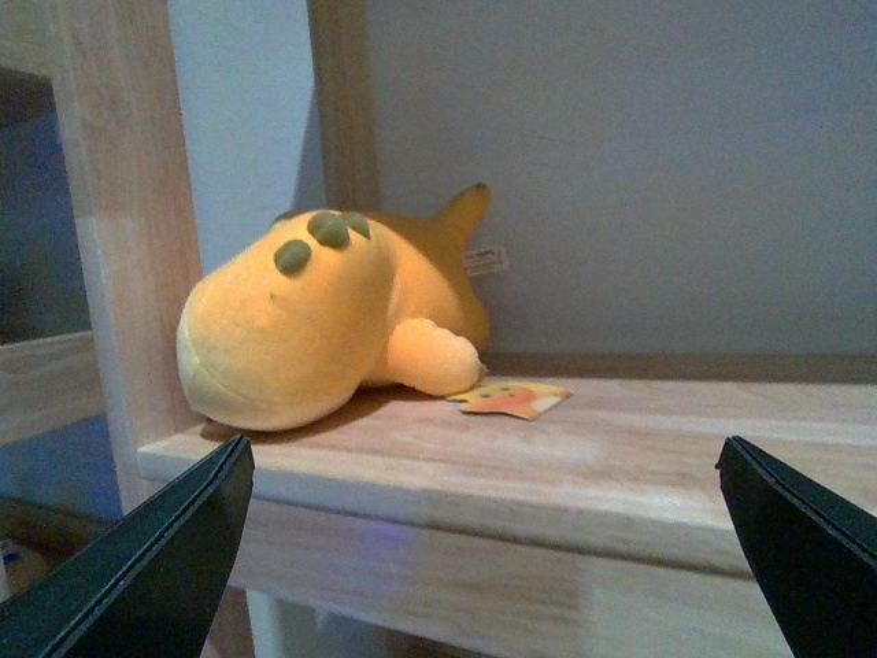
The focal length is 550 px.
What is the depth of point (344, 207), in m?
0.500
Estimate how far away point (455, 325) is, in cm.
38.2
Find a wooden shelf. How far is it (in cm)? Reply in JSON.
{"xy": [574, 458], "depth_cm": 23.8}
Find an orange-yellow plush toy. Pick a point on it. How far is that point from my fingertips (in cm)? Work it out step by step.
Where the fingertips would meet: at (481, 457), depth: about 10.0 cm
Orange-yellow plush toy: at (324, 324), depth: about 28.3 cm
Forward = object depth - fingertip depth = 28.3 - 10.0 = 18.3 cm
Right of the fingertips: about -6.7 cm
Down from the fingertips: about -2.8 cm
Total distance = sqrt(forward^2 + right^2 + down^2) = sqrt(18.3^2 + (-6.7)^2 + (-2.8)^2) = 19.7 cm
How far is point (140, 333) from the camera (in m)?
0.306
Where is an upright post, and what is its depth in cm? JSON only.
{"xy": [130, 235], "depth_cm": 30.1}
